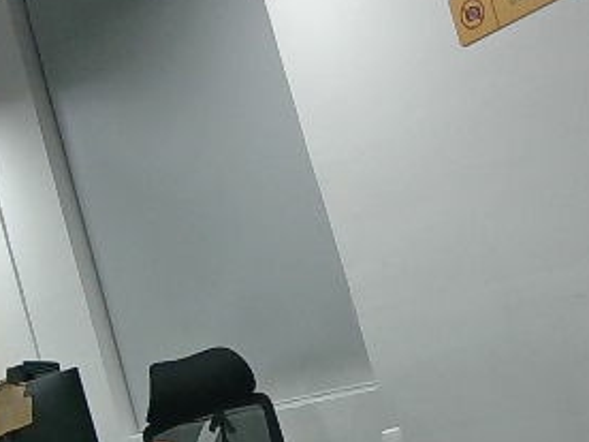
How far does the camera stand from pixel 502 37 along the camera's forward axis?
2909mm

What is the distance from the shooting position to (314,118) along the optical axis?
11.427 ft

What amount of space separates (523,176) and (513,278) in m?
0.308

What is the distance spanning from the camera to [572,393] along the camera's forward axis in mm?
2870

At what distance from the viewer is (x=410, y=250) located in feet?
10.642

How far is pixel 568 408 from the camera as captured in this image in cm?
288.8

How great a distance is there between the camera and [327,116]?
135.39 inches

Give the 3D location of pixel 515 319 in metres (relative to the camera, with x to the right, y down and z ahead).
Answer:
(0.662, 0.296, 2.987)

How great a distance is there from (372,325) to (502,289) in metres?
0.563

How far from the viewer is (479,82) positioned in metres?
2.979

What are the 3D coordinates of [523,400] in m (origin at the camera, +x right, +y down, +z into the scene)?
(0.692, 0.543, 2.995)

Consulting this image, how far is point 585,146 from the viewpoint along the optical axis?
2.757 meters

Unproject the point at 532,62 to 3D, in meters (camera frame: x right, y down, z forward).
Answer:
(0.669, -0.444, 2.849)

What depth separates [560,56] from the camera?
278.2cm
